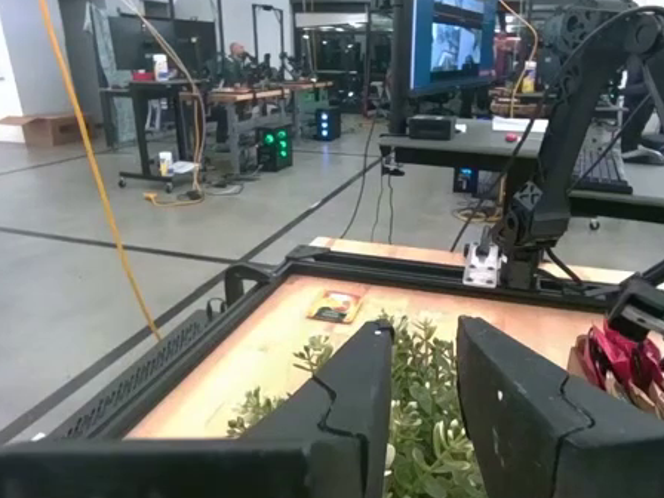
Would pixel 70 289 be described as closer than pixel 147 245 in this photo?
Yes

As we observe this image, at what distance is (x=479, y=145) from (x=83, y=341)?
1.955 m

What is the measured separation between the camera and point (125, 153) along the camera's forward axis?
218.90 inches

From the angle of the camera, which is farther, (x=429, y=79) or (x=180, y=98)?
(x=180, y=98)

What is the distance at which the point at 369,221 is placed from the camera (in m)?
3.646

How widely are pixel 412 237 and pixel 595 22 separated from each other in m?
2.852

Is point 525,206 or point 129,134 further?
point 129,134

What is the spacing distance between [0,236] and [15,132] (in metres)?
3.252

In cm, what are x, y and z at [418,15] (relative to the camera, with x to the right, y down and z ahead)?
(20.9, -56.1, 113.0)

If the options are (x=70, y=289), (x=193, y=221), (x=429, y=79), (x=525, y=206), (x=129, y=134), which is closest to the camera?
(x=525, y=206)

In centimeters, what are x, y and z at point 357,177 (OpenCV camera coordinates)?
(27.8, -73.9, 493.0)

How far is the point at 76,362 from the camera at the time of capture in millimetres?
2093

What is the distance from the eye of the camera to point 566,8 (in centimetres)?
52.3

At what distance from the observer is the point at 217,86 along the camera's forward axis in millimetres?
4884

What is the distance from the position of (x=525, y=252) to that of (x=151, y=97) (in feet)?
14.422

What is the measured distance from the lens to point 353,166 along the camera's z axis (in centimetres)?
530.7

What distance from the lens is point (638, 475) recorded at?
0.041 meters

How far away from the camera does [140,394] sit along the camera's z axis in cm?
50.9

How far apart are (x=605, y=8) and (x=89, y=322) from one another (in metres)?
2.486

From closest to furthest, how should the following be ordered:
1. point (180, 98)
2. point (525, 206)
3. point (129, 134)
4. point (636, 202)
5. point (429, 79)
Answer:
point (525, 206), point (636, 202), point (429, 79), point (180, 98), point (129, 134)

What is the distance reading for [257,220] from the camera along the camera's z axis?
148.83 inches

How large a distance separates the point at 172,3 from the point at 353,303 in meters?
4.973

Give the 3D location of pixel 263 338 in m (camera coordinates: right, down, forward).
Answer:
(-0.087, 0.115, 0.630)
